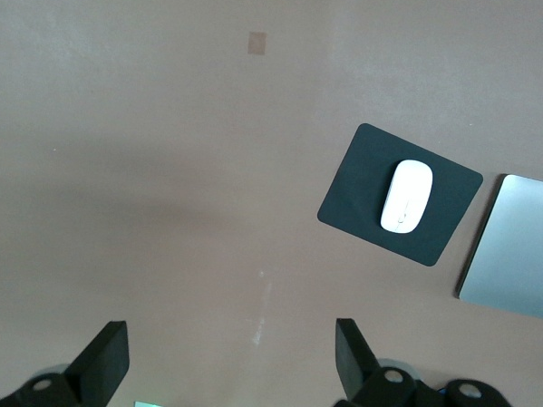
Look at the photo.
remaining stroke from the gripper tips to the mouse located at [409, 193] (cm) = 34.7
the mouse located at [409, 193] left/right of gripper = right
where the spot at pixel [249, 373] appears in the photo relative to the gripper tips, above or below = below
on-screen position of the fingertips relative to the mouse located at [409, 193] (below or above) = below
